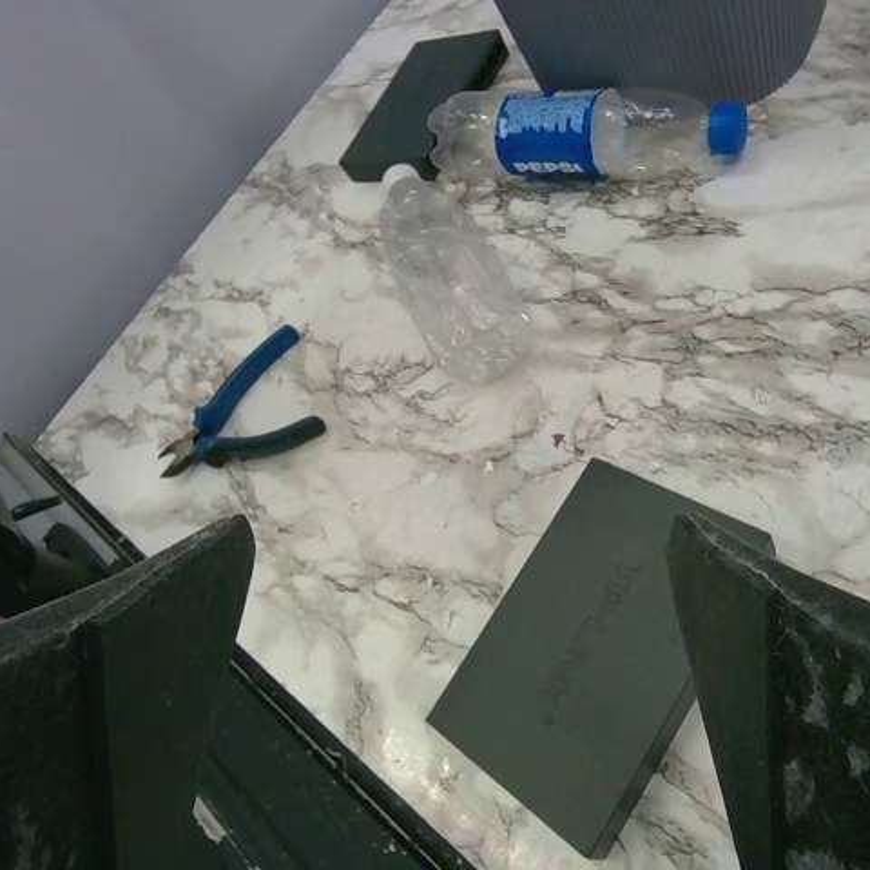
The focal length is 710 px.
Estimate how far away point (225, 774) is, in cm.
40.9
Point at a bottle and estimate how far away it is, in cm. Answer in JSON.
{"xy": [593, 135], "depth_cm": 47.2}
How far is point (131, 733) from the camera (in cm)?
9.9
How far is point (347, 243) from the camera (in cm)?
61.3
